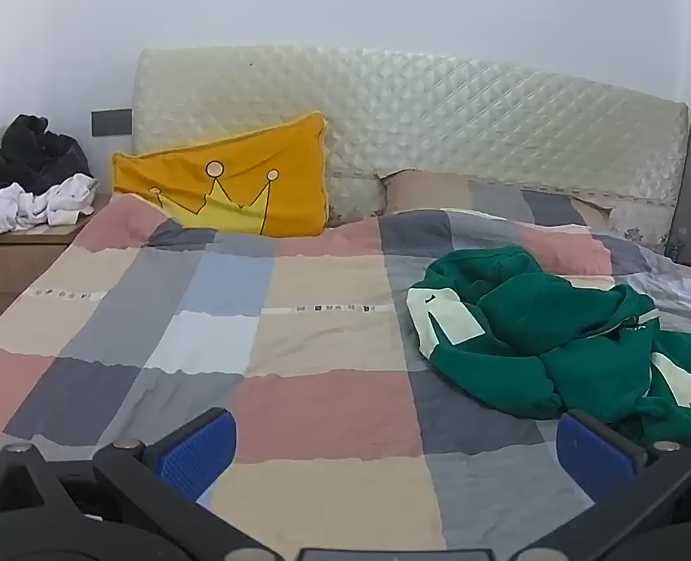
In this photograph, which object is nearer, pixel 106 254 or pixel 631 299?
pixel 631 299

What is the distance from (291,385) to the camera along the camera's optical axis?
683 mm

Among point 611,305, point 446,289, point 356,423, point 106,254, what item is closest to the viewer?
point 356,423

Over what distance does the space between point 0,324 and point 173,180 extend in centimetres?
64.3

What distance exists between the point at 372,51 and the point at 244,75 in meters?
0.368

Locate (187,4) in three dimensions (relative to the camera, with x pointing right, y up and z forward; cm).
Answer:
(-51.3, 85.5, 133.1)

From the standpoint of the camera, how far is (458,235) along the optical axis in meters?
1.136

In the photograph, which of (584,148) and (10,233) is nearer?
(10,233)

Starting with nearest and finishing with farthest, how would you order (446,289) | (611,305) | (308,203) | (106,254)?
(611,305)
(446,289)
(106,254)
(308,203)

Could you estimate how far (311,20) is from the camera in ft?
4.421

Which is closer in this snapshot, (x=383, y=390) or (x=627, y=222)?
(x=383, y=390)

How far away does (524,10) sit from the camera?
4.308ft

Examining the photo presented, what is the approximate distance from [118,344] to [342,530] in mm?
485

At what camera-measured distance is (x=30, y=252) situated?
1.166 m

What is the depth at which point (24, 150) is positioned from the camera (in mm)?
1240

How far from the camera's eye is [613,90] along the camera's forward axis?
4.307ft

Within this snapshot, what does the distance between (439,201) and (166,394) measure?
0.874 metres

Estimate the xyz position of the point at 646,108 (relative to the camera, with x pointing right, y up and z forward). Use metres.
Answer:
(0.948, 0.571, 1.328)

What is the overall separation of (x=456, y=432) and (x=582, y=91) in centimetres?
120.3

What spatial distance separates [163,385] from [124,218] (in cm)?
62.3

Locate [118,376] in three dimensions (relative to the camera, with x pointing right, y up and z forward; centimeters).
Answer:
(-33.1, -13.4, 66.2)

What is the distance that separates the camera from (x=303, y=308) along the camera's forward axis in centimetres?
89.6

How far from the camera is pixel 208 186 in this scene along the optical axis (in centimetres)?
126.3
